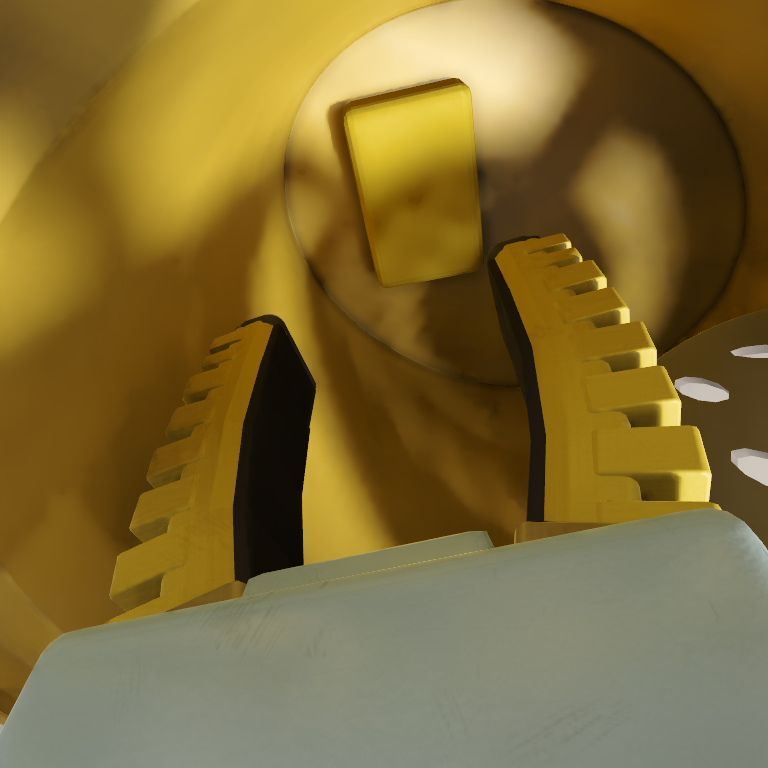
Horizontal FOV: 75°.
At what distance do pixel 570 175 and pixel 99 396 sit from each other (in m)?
0.28

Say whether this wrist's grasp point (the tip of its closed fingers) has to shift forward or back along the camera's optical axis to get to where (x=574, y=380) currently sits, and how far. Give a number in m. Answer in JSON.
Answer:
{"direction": "back", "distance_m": 0.059}

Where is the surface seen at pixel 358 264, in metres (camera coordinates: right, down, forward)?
(-0.016, -0.077, 0.323)

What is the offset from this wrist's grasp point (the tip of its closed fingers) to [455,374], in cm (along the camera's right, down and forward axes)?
(5.2, 0.7, 24.1)

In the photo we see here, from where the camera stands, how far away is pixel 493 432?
347mm

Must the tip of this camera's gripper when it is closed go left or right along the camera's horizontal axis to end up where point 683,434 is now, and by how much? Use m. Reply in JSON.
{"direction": "right", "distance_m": 0.037}

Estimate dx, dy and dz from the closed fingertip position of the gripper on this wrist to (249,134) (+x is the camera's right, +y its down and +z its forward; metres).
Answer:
(-0.049, -0.072, 0.033)

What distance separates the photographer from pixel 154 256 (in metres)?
0.13

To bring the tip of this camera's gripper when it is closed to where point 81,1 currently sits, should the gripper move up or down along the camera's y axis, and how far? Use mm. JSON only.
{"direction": "up", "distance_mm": 17}

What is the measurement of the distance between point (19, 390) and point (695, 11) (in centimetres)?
24.8

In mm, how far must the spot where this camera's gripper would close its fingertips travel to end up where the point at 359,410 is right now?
155

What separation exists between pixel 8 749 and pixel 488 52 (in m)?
0.30

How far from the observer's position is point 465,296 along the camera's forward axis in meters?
0.34

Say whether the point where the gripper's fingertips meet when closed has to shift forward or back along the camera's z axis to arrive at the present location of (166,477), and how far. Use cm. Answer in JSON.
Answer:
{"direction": "back", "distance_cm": 4.2}

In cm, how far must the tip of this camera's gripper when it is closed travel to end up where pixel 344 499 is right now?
12.2

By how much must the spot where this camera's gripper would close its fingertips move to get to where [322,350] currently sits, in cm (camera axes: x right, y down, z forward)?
(-3.9, -0.5, 15.3)

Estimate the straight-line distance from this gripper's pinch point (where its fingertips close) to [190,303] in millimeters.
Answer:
74

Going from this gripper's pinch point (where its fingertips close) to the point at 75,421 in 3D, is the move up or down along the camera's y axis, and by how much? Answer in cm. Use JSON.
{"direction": "down", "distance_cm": 2.2}

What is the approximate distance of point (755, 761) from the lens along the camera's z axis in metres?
0.03

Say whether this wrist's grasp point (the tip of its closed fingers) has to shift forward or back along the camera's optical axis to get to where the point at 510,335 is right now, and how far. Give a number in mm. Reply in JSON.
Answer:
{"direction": "back", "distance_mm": 29}
